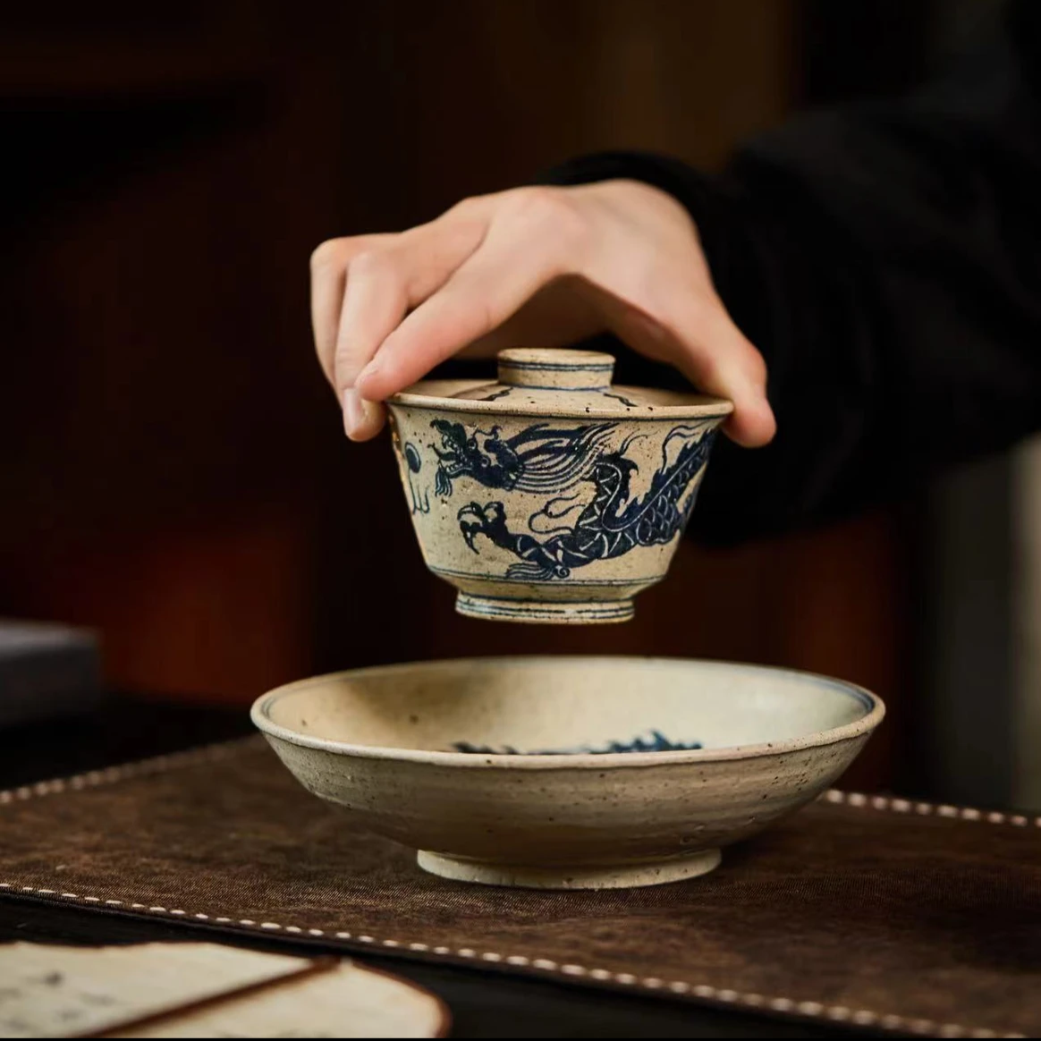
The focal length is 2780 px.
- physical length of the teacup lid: 9.1 centimetres.
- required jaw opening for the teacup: 8.2 centimetres.
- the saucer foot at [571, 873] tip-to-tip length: 7.9 centimetres.
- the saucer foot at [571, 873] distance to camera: 74.5 centimetres.
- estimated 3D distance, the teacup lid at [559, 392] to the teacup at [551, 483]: 2.6 centimetres.
